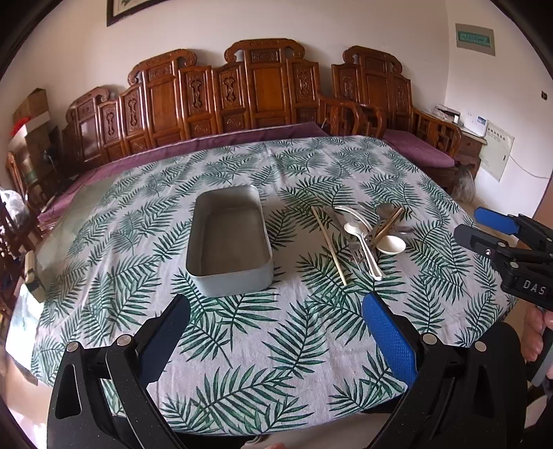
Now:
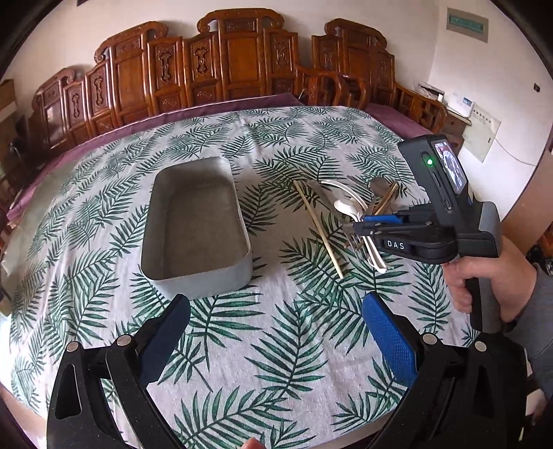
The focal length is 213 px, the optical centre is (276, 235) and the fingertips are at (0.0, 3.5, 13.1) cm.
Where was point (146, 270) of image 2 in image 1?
[189, 270]
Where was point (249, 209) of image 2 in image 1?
[273, 229]
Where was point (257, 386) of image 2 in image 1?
[269, 365]
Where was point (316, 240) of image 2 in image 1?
[326, 255]
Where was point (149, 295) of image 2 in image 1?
[187, 291]
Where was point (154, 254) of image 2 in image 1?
[195, 259]
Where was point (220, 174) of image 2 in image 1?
[250, 199]
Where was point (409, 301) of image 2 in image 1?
[404, 307]
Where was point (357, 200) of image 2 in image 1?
[363, 223]
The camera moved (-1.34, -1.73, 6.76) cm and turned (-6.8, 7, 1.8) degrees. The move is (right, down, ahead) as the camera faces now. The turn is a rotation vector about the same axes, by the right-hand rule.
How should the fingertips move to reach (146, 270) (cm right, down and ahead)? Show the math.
Same point in image 1: (189, 270)
Lens distortion: too large to triangulate
Depth by eye ≈ 19.2 cm
Right of the camera ≈ -13.6 cm
Down from the camera ≈ 3.8 cm
From the fingertips = (right, down, depth) - fingertips = (-13.6, 3.8, 19.2) - (0.0, 3.5, 13.1) = (-13.6, 0.3, 6.1) cm
Between the fingers? no
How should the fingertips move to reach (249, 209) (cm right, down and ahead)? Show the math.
Same point in image 1: (273, 229)
Lens distortion: small
Corrected for the turn = (273, 229) rotated by (6.8, -7, -1.8) degrees = (246, 204)
Parallax in y = 204 - 209 = -5 px, too small to triangulate
Depth by eye ≈ 32.0 cm
Right of the camera = (x - centre x) × depth / focal length = (249 - 276) × 32.0 / 213 = -4.1 cm
Down from the camera = (y - centre y) × depth / focal length = (209 - 235) × 32.0 / 213 = -3.9 cm
From the fingertips = (right, down, depth) - fingertips = (-4.1, -3.9, 32.0) - (0.0, 3.5, 13.1) = (-4.1, -7.4, 18.9) cm
Between the fingers? no
